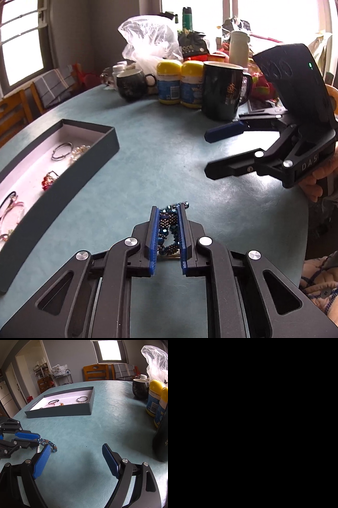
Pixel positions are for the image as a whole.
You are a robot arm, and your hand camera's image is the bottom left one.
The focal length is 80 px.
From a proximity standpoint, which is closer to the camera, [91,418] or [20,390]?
[91,418]

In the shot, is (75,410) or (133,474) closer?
(133,474)

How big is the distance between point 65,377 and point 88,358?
583 mm

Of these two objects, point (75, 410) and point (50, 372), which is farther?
point (50, 372)

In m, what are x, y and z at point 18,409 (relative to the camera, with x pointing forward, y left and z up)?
(2.563, 2.882, 0.670)

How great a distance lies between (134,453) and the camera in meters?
0.124

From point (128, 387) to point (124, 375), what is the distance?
72.1cm

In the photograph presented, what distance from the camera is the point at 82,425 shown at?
0.210 meters

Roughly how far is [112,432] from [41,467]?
0.158 meters

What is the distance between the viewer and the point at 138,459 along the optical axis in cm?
11.3

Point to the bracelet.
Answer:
(53,446)

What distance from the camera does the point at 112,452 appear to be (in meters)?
0.089

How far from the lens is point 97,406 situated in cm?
27.1

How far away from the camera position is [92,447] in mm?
156

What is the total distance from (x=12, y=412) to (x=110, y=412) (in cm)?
374.2

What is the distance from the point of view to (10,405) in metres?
2.162

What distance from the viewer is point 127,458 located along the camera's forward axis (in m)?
0.122

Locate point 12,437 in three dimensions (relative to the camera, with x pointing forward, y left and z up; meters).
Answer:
(0.225, 0.292, -0.055)
